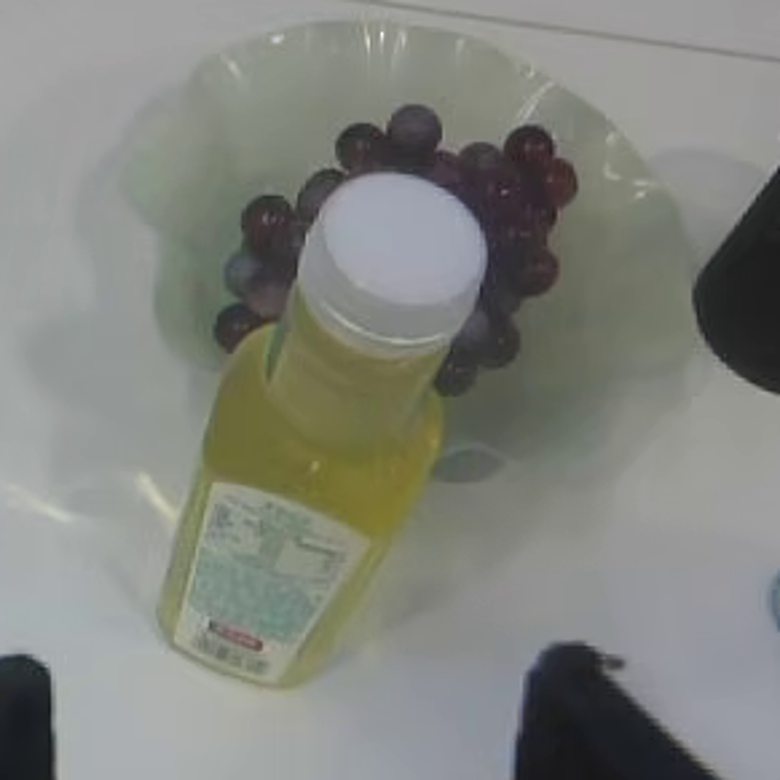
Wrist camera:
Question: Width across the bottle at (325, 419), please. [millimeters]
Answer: Probably around 59 mm.

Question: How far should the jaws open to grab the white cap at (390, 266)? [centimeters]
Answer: About 3.9 cm.

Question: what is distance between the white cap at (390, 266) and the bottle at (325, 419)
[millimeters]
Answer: approx 50 mm

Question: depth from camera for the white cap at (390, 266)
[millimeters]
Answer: That's 288 mm.

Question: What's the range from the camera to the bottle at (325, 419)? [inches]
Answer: About 12.7 in from the camera.

